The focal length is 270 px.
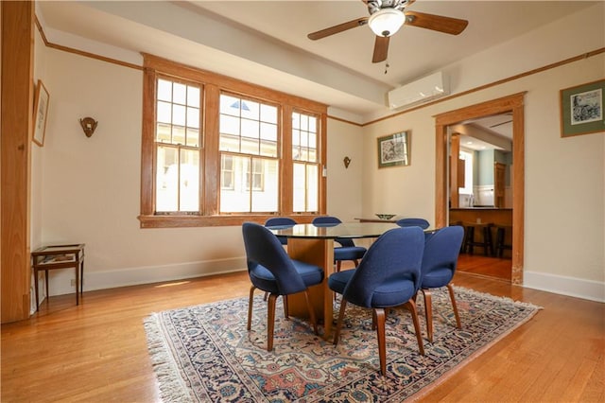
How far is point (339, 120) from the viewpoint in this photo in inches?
214

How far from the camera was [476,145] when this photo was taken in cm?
796

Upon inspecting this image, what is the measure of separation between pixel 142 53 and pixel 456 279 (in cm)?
502

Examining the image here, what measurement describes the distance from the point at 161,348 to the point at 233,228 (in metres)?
2.34

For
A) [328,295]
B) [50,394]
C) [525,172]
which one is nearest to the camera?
[50,394]

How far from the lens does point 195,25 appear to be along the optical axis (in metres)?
3.11

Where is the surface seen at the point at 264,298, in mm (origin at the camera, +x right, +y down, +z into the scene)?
(-398, 1007, 2820)

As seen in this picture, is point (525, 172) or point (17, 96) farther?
point (525, 172)

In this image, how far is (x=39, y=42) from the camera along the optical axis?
2.71m

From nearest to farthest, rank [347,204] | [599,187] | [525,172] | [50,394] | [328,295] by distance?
[50,394] → [328,295] → [599,187] → [525,172] → [347,204]

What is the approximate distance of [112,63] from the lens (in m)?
3.24

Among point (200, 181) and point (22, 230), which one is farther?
point (200, 181)

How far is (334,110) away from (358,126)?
0.71 m

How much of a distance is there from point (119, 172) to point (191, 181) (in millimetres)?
845

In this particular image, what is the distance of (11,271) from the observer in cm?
224

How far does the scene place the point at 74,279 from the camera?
118 inches

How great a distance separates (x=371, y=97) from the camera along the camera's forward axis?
192 inches

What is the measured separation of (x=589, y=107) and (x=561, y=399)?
316 cm

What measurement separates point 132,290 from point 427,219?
436 centimetres

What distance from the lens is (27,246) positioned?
2.30 meters

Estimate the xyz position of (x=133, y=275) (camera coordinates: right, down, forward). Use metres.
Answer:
(-2.07, 0.91, 3.33)

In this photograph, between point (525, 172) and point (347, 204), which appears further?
point (347, 204)

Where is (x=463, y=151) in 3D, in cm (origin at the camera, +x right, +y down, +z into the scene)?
(502, -155, 845)
